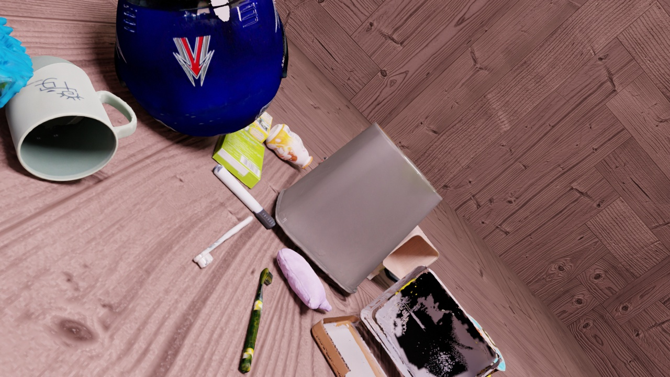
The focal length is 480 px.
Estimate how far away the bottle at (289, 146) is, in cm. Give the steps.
Edges: (270, 130), (310, 164)
True span across the view ≈ 11.4 cm
Span in the image = √((310 − 270)² + (164 − 130)²) = 52 px
Distance = focal length × true span ÷ span in the image = 480 × 11.4 ÷ 52 = 105.2 cm
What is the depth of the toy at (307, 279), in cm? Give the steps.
Edges: (281, 249), (326, 311)
True span across the view ≈ 10.9 cm
Span in the image = √((326 − 281)² + (311 − 249)²) = 77 px
Distance = focal length × true span ÷ span in the image = 480 × 10.9 ÷ 77 = 67.9 cm
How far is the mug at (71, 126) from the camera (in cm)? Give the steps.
Edges: (31, 58), (131, 134)
True span across the view ≈ 12.5 cm
Span in the image = √((131 − 31)² + (134 − 58)²) = 126 px
Distance = focal length × true span ÷ span in the image = 480 × 12.5 ÷ 126 = 47.6 cm
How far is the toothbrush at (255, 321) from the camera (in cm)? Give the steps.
Edges: (268, 268), (242, 373)
True span across the view ≈ 12.6 cm
Span in the image = √((268 − 242)² + (373 − 268)²) = 108 px
Distance = focal length × true span ÷ span in the image = 480 × 12.6 ÷ 108 = 56.0 cm
